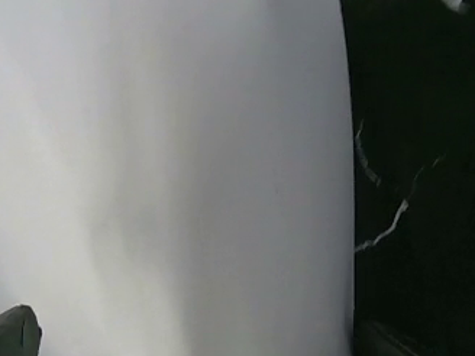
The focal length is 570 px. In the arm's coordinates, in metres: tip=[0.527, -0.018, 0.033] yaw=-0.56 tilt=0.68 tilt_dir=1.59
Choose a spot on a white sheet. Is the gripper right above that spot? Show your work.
White sheet: pixel (73, 110)
Spot straight below the gripper: (215, 307)
Offset right in the image ~ -0.044 m
Offset up in the image ~ 0.055 m
Image right, in the arm's axes = (cos(yaw), sin(yaw)) = (cos(-0.56), sin(-0.56)) = (0.847, -0.531)
Image up, in the arm's axes = (-sin(yaw), cos(yaw)) = (0.531, 0.847)
Move = offset right * image right + offset up * image up = -0.044 * (0.847, -0.531) + 0.055 * (0.531, 0.847) = (-0.008, 0.070) m
New position = tip + move = (0.527, -0.018) + (-0.008, 0.070) = (0.519, 0.052) m
Distance to move = sqrt((-0.008)**2 + 0.070**2) = 0.070 m
Lined up (within 0.02 m)? 0.070 >= 0.02, so no
